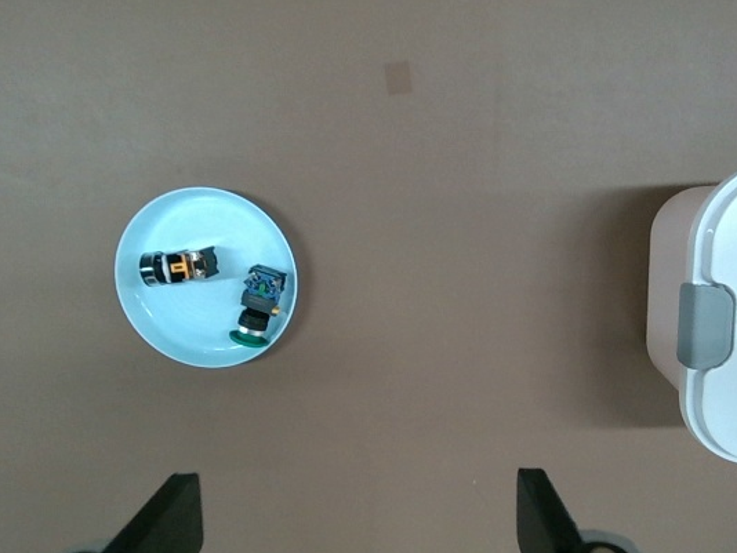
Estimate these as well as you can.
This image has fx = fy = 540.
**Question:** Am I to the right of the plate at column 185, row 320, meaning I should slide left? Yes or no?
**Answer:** yes

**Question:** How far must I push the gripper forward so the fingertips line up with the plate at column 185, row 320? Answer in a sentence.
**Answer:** Along where the gripper points, the separation between its tips and the plate at column 185, row 320 is 15.5 inches.

